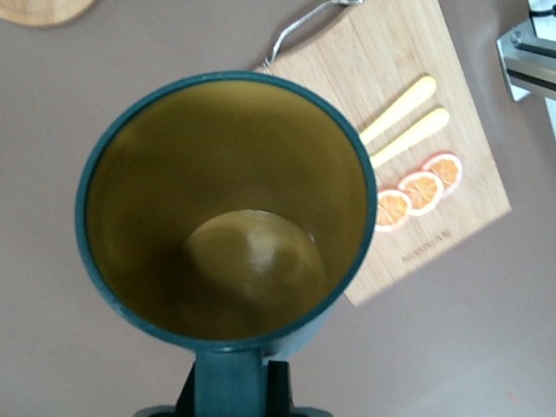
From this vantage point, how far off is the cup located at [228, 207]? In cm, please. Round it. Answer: ~20 cm.
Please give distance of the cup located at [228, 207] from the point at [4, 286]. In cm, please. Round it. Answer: ~44 cm.
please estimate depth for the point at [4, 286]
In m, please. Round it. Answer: ~0.51 m.
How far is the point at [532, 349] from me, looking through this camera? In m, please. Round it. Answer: ~0.78 m.
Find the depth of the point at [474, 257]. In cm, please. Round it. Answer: ~65 cm.
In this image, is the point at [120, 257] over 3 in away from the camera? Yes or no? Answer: Yes.
